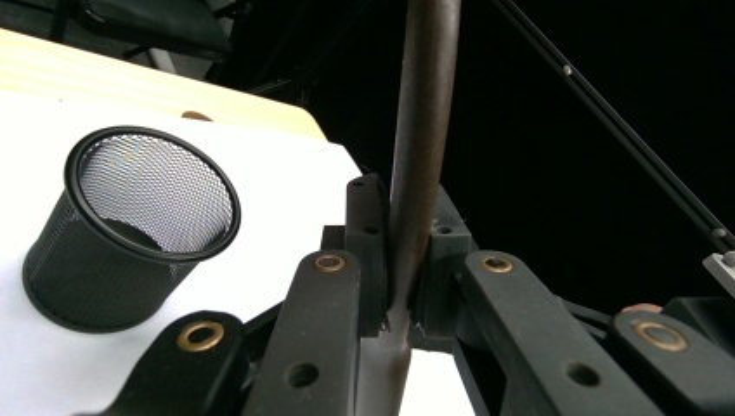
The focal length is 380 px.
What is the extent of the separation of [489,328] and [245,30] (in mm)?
1355

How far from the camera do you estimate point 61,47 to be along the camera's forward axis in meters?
0.363

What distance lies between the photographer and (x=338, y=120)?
4.717 feet

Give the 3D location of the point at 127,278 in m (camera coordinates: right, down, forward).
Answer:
(-0.124, 0.036, 0.193)

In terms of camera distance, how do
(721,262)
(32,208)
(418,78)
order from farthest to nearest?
(32,208) > (721,262) > (418,78)

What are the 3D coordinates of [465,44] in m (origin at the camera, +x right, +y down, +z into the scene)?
(0.299, -0.500, 1.141)

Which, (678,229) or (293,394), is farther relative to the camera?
(678,229)

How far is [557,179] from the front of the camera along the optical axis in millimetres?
1020

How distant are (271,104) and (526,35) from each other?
0.782 meters

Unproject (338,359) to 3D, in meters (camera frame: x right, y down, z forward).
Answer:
(-0.004, 0.021, 0.053)

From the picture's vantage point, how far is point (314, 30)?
1325 millimetres

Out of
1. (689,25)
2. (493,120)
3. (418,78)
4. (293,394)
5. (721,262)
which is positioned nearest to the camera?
(293,394)

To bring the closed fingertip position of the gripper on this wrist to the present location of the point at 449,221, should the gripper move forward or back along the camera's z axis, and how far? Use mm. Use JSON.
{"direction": "back", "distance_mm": 24}

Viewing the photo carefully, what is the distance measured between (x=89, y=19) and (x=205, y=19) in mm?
305

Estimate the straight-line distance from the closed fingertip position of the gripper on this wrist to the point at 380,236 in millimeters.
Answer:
27

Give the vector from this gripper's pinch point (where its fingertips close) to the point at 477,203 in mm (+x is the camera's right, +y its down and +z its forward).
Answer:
(328, -16, 1044)

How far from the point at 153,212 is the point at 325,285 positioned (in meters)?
0.224

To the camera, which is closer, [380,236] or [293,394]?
[293,394]

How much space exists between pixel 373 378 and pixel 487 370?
45mm

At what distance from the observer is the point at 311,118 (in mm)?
653

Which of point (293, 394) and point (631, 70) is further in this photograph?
point (631, 70)

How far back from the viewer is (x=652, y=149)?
0.890 m

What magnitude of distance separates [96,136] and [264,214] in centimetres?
21.3

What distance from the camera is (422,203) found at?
78mm

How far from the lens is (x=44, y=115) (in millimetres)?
287

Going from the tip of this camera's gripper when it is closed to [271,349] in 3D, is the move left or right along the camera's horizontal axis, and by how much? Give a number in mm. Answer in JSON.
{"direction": "left", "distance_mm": 24}

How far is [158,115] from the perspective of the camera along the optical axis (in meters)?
0.372
